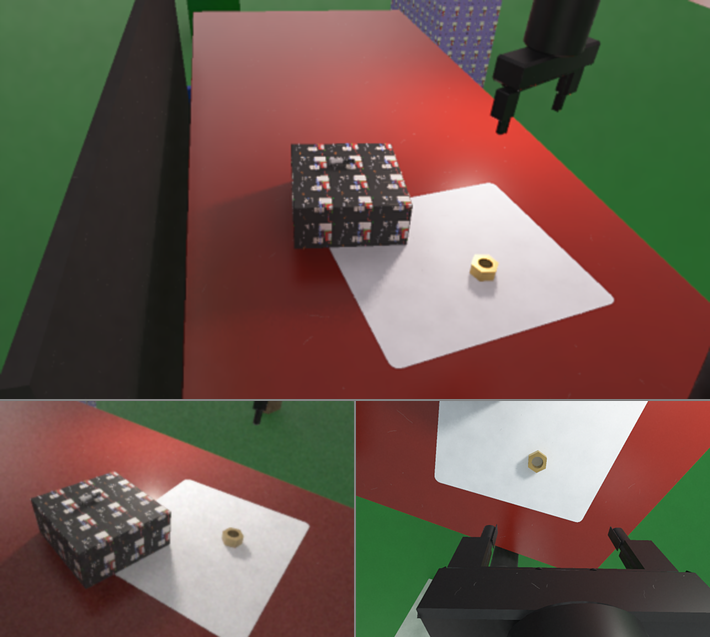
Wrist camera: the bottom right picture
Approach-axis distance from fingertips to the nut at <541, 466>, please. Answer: 25.2 cm ahead.
